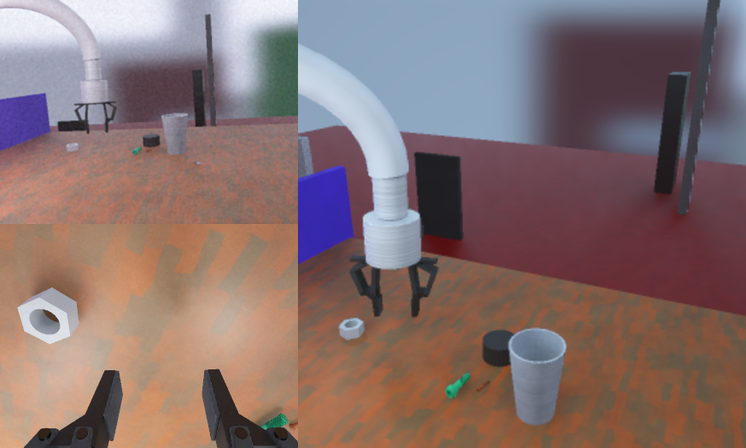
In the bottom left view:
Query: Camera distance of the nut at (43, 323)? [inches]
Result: 6.1 in
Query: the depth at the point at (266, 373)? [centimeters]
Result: 17.5 cm
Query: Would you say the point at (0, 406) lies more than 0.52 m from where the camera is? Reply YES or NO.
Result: NO
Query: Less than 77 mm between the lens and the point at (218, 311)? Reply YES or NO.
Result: NO
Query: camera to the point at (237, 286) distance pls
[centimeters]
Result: 13.4 cm
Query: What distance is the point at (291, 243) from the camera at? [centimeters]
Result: 11.6 cm
